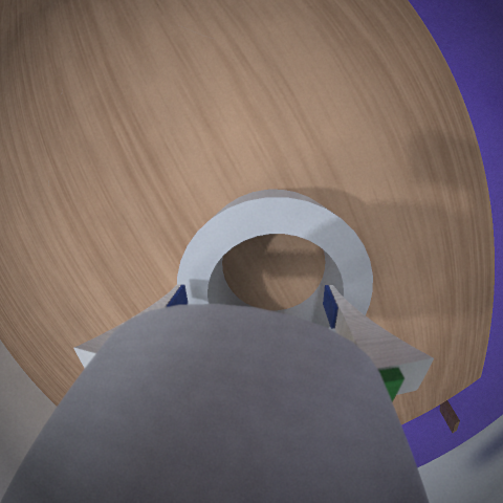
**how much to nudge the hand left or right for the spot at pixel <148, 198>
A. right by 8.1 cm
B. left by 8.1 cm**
B.

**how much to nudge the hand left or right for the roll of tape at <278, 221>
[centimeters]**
Right by 1.2 cm

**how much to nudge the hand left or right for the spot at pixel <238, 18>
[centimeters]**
Left by 1.5 cm

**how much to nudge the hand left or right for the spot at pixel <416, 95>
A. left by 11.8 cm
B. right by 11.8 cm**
B.

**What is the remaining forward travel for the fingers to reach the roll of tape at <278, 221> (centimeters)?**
0.8 cm

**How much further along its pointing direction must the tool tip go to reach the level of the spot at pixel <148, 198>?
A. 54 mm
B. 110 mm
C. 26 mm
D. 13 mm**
A.

